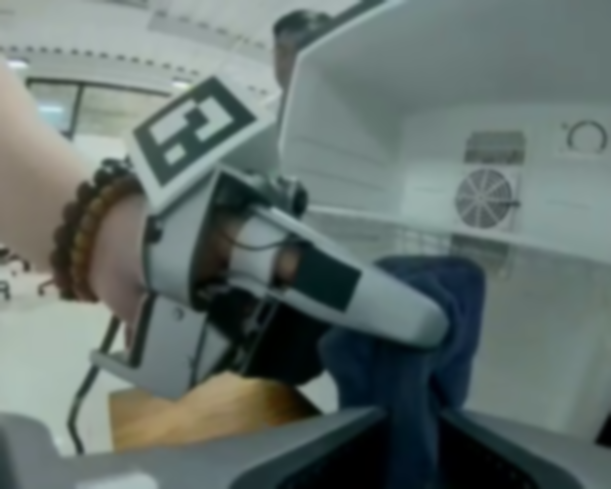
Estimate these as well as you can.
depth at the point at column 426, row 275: 12.4 centimeters.
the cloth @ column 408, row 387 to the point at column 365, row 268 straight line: 5.6 centimeters.
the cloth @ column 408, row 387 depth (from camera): 10.2 centimeters.
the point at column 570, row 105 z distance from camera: 20.0 centimeters.
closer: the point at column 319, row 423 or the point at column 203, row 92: The point at column 319, row 423.
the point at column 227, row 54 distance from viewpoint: 336.9 centimeters.
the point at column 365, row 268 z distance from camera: 10.7 centimeters.
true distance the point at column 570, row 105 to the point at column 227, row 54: 411.9 centimeters.
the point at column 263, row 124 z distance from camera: 12.2 centimeters.
